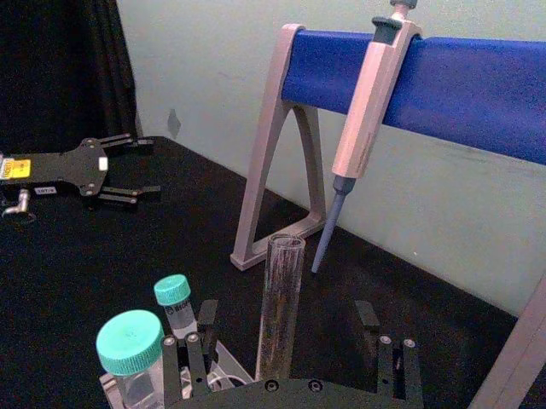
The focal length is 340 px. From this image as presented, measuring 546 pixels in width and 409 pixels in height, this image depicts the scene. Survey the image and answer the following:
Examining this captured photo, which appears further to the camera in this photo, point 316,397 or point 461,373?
point 461,373

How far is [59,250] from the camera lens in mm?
445

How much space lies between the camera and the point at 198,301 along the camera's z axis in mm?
370

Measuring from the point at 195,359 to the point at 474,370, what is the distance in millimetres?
290

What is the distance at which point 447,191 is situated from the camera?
1.235ft

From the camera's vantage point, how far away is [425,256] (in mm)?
423

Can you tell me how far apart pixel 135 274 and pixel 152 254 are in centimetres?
4.2

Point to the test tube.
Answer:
[281, 282]

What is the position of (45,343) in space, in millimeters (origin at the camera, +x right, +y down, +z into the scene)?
(-216, 134, 318)

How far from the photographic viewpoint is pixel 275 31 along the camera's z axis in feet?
1.598

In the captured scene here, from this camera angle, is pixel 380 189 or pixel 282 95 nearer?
pixel 282 95

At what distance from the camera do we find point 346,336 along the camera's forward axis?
13.08 inches

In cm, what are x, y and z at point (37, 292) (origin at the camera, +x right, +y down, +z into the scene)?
(-26.4, 10.0, 37.7)

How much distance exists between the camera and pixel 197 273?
410mm

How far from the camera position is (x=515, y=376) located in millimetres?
217

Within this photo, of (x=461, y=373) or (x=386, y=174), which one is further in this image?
(x=386, y=174)

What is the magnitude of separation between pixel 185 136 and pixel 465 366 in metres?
0.693

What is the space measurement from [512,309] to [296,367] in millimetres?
251
